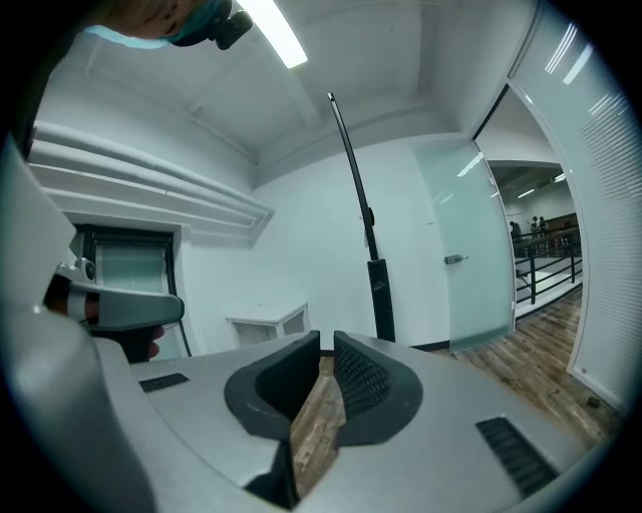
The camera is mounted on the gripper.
The camera is separated from point (x=366, y=166) by 1.6 m.
The camera is separated from point (x=397, y=228) by 1.5 m.
The camera is separated from point (x=342, y=152) by 1.8 m.
The camera is separated from point (x=293, y=172) by 2.0 m.
The camera is separated from point (x=260, y=206) by 1.9 m.
The camera is separated from point (x=256, y=182) by 2.3 m.
